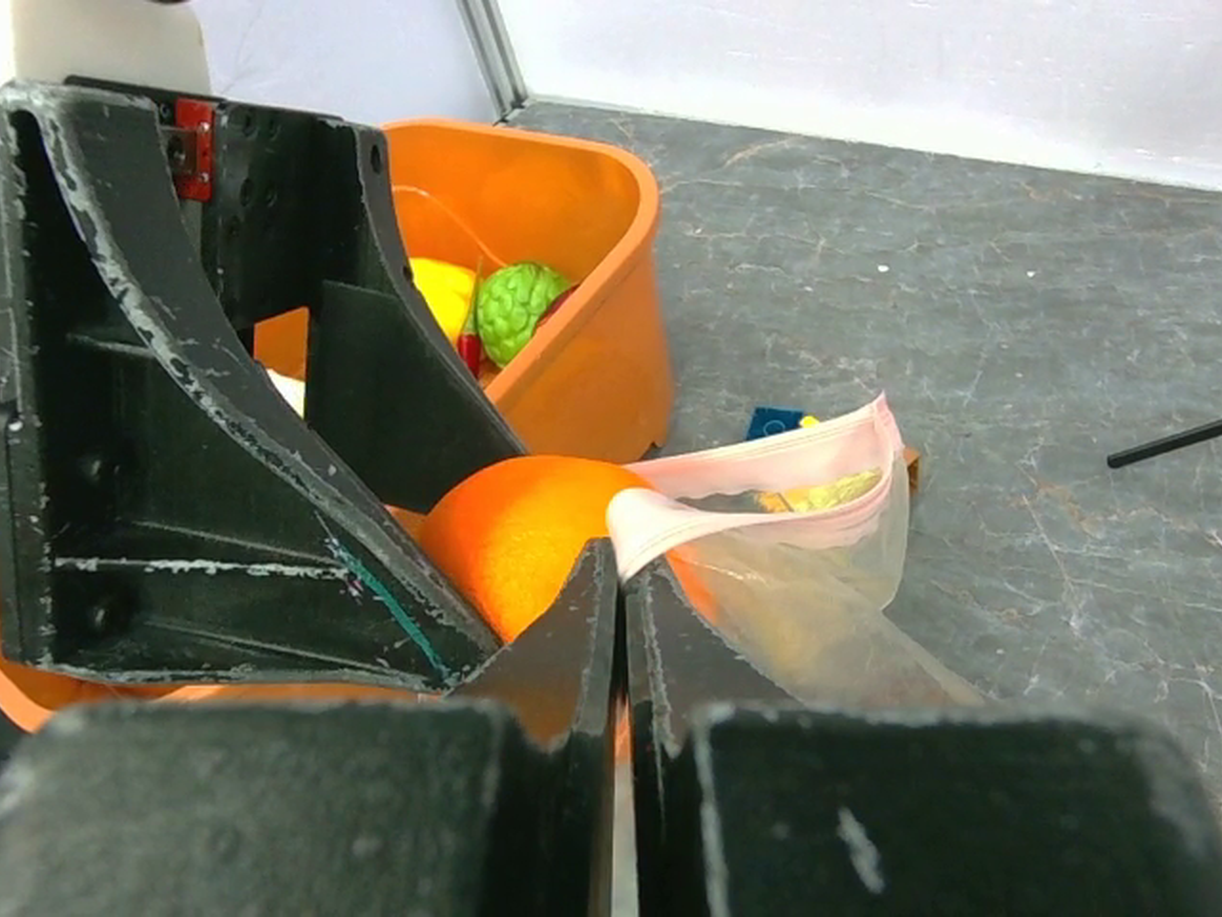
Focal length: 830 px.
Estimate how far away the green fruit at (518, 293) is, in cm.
52.7
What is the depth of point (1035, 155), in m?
0.636
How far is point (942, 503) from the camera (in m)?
0.462
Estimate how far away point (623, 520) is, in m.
0.135
